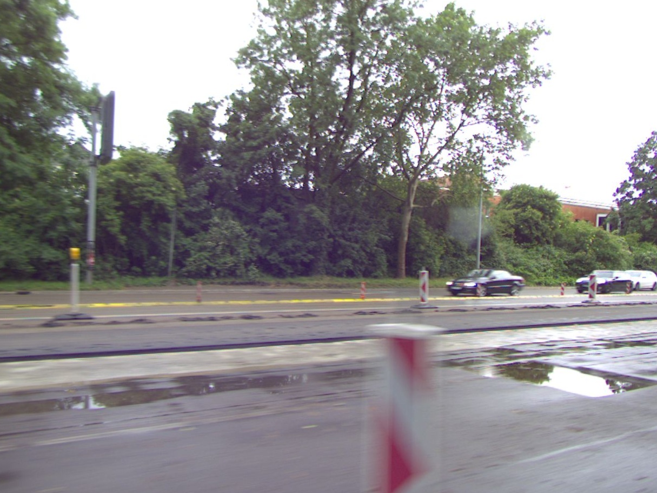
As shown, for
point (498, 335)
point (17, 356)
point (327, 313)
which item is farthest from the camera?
point (327, 313)

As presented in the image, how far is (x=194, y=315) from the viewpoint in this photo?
1222cm

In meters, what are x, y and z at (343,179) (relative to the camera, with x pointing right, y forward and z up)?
(0.85, 34.10, 4.05)

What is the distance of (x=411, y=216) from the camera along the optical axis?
3628 centimetres

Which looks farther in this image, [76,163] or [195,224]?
[195,224]

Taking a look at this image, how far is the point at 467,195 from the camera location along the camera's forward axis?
40170mm

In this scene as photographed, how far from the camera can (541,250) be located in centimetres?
4734

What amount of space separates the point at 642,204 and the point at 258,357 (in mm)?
58188

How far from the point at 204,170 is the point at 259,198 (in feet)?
15.6

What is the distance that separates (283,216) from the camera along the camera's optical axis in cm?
3171

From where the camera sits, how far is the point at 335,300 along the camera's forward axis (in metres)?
18.7

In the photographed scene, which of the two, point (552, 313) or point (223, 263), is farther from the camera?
point (223, 263)

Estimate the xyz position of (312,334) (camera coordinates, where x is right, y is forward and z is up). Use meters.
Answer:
(-0.34, 10.64, -1.69)

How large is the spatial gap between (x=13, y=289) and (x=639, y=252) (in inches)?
2064

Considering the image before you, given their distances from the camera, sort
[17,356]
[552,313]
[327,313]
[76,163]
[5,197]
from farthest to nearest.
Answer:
[76,163] → [5,197] → [552,313] → [327,313] → [17,356]

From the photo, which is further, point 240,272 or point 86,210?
point 240,272

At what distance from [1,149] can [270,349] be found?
1809 centimetres

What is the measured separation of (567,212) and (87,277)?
146 feet

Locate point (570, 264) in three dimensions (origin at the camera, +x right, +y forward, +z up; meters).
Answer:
(20.08, 47.61, -1.53)

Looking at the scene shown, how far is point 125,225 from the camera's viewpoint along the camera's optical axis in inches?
964

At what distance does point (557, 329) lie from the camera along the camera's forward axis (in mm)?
13953

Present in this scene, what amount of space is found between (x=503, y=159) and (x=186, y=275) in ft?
64.8

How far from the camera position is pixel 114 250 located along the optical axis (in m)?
25.7
